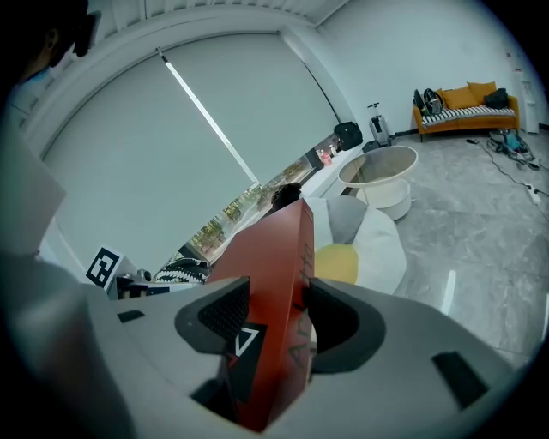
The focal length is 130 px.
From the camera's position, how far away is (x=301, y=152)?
1317mm

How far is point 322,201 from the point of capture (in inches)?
34.39

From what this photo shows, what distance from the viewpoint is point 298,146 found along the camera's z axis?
50.79 inches

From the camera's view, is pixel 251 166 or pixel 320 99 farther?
pixel 320 99

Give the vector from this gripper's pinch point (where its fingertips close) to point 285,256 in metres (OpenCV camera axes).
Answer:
(0.012, -0.017, 0.002)

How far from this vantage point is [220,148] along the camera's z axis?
920mm

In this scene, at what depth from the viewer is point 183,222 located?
84.8 cm

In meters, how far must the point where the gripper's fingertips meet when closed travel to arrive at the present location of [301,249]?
0.04

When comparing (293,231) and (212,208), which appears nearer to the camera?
(293,231)

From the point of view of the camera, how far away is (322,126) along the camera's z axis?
1.45m

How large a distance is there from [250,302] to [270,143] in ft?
4.18

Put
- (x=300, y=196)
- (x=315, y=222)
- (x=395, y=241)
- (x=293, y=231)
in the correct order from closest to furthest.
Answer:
(x=293, y=231) < (x=395, y=241) < (x=315, y=222) < (x=300, y=196)

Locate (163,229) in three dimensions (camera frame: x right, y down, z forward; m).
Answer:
(-0.871, 0.108, 0.775)

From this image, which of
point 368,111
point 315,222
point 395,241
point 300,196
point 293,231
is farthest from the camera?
point 368,111

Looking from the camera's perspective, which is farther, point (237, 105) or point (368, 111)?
point (368, 111)

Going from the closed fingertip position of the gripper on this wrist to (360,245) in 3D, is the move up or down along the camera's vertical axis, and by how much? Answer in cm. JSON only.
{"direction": "down", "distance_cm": 11.4}

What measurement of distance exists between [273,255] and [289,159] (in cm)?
128.6

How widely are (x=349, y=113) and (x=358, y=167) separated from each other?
47.26 inches

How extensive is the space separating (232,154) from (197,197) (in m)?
0.45

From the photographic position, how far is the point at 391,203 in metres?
0.72

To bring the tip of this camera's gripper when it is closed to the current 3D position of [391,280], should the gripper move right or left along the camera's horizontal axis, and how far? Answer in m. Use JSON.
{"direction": "right", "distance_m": 0.487}

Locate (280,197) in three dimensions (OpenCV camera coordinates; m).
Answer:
(0.012, -0.152, 1.122)

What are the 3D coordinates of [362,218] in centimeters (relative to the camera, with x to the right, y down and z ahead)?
(48.8, 2.0, 68.8)

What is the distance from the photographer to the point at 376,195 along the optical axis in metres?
0.85

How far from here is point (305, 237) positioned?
0.402 feet

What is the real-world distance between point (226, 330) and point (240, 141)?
1.20 m

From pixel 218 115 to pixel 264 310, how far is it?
1.30 metres
